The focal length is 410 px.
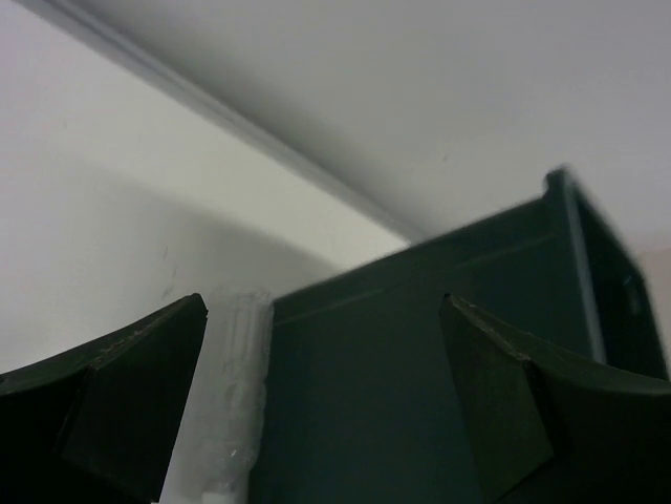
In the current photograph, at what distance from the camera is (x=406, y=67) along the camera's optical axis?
48.3 centimetres

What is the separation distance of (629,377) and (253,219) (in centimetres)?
45.5

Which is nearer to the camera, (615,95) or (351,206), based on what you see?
(615,95)

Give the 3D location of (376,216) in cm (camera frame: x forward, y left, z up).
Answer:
(68.6, -6.3, 5.9)

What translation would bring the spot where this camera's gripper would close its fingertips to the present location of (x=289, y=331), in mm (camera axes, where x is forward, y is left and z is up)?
(276, 44, -63)

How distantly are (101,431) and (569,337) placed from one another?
0.223m

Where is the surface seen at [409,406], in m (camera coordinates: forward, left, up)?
(0.289, -0.049, -0.109)

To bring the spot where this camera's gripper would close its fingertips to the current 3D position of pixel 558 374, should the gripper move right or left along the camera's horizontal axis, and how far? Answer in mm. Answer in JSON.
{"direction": "right", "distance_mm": 47}

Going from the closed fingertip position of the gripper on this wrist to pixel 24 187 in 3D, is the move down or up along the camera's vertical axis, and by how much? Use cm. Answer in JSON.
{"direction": "up", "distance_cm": 7.2}

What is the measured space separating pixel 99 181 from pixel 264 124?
0.855 ft

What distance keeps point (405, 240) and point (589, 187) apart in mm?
312

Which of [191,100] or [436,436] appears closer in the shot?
[436,436]

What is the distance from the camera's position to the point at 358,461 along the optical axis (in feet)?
1.021

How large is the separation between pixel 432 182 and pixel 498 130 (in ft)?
0.475

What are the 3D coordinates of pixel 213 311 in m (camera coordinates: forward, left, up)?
(0.429, 0.132, -0.061)

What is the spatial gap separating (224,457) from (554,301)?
336 mm

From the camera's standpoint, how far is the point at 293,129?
589mm

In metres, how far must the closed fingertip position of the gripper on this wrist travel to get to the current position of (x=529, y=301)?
0.155

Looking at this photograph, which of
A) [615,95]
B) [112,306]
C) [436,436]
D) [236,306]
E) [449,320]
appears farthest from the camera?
[615,95]

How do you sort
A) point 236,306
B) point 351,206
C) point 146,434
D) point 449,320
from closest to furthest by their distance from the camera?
point 146,434 → point 449,320 → point 236,306 → point 351,206

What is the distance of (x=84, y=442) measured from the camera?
3.14 inches

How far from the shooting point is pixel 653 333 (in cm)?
39.9

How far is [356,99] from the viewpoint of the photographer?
1.744 ft

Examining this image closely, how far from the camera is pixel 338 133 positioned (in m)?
0.594

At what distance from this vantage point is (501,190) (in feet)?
2.278

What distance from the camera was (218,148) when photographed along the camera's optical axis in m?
0.484
